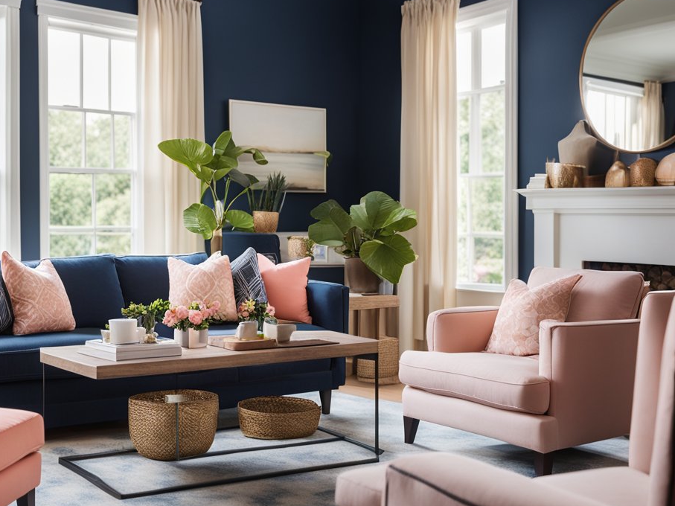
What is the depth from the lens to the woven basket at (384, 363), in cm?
599.4
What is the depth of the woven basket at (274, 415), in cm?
423.0
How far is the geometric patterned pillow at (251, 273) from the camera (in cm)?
516.8
